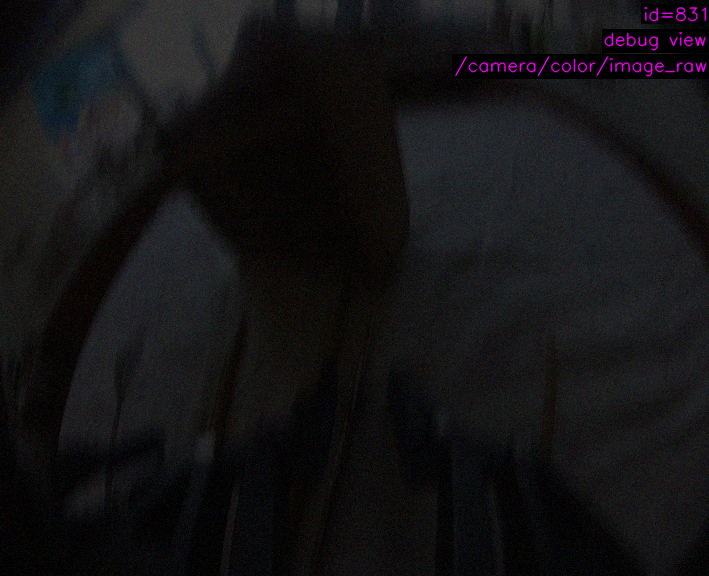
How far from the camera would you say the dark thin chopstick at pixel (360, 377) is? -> 13.2cm or so.
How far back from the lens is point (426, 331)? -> It's about 13.7cm away.
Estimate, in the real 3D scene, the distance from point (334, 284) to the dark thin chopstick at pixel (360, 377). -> Close to 6.6cm.
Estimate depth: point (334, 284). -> Roughly 17.3cm.
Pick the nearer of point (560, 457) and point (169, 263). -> Pretty sure it's point (560, 457).
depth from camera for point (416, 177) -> It's roughly 22.4cm from the lens.
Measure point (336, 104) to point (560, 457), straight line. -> Approximately 17.3cm.
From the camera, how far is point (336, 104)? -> Close to 8.4cm.
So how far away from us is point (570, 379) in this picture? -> About 9.8cm from the camera.
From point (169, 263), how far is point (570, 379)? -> Estimated: 38.3cm.
